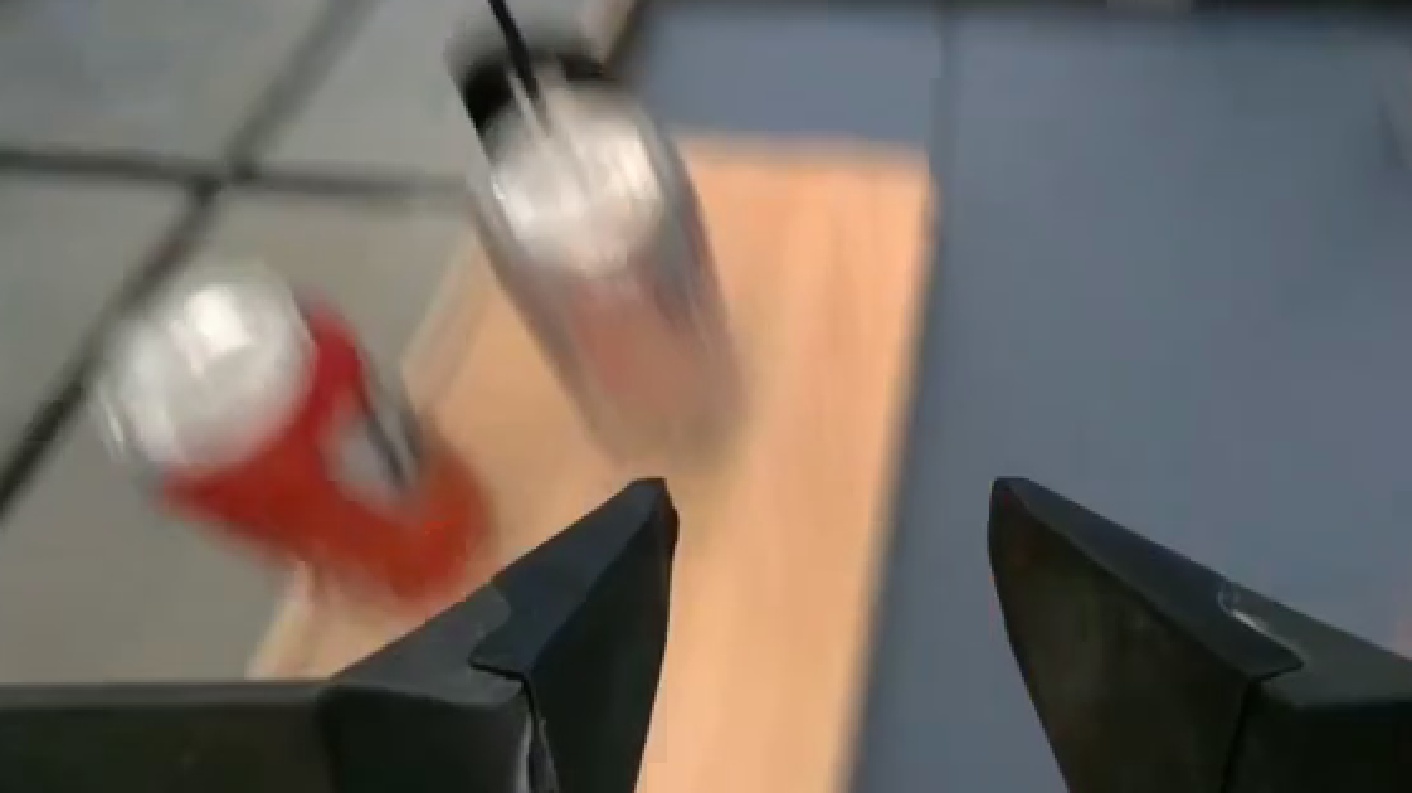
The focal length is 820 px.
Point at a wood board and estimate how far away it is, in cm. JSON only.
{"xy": [816, 210], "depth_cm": 37.2}
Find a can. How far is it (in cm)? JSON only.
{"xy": [280, 444], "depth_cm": 19.2}
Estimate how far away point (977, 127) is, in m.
0.47
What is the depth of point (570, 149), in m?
0.23
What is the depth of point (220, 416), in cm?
18.8
